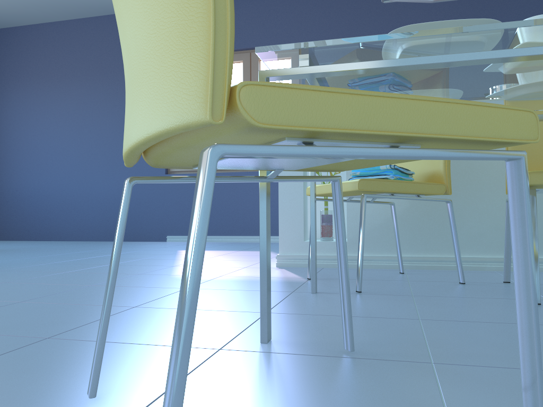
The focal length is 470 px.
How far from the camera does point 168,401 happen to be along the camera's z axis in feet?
1.18

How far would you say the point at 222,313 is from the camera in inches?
48.9

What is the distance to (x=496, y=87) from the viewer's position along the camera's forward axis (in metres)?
1.19

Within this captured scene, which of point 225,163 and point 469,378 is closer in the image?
point 225,163

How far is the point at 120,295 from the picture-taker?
1545 millimetres

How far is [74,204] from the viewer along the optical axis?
524 cm

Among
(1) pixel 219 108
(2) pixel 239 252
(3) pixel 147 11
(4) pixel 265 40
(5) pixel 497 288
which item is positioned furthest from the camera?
(4) pixel 265 40

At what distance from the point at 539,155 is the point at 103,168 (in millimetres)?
4472

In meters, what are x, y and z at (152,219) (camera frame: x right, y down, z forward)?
(-1.26, 0.17, 5.00)

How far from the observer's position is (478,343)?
0.94m

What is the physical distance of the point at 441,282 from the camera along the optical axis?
5.85 feet

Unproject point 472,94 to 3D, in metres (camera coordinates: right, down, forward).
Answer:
(0.54, -0.29, 1.25)

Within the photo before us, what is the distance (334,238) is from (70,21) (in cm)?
437

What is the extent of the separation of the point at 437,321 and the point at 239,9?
14.4ft

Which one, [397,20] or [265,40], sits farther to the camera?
[265,40]

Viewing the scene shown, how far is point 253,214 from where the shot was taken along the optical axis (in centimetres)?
473

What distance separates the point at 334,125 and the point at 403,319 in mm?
847

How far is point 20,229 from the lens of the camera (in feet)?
17.7

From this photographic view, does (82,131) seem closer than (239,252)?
No

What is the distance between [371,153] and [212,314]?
2.92 ft

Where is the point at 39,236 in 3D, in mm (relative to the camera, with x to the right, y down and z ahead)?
(-2632, 370, 5336)

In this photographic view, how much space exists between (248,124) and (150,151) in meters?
0.26

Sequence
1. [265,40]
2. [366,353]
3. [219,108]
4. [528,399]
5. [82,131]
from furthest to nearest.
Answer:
1. [82,131]
2. [265,40]
3. [366,353]
4. [528,399]
5. [219,108]
